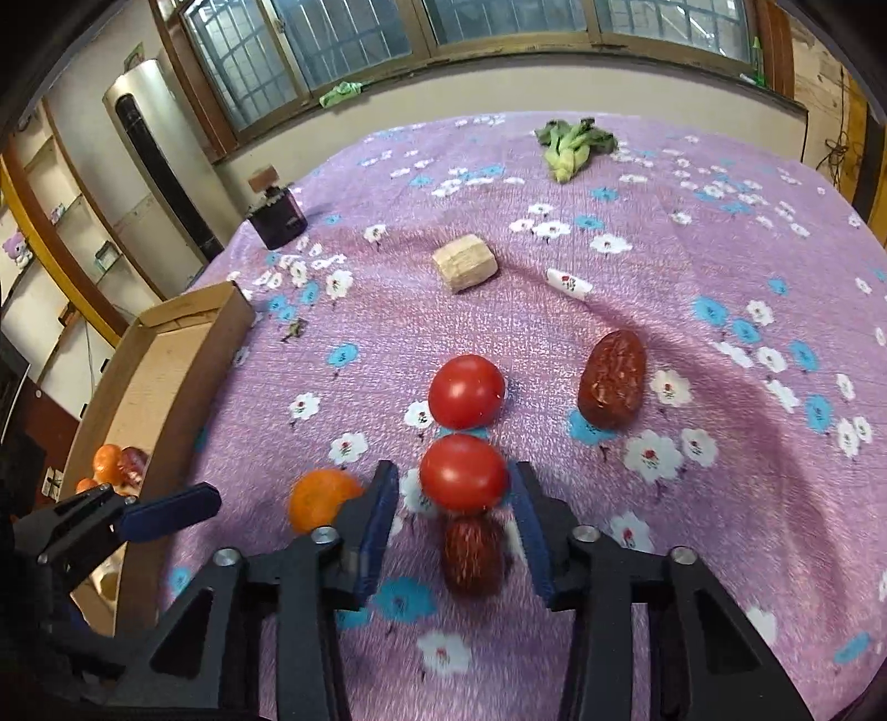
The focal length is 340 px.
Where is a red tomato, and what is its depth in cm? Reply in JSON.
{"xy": [466, 394], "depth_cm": 13.3}
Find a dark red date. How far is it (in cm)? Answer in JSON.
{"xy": [611, 384], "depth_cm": 12.0}
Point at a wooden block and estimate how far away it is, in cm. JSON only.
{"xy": [463, 261], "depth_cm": 18.4}
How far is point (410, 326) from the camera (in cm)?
19.4
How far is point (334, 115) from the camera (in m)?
1.050
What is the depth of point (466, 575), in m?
0.102
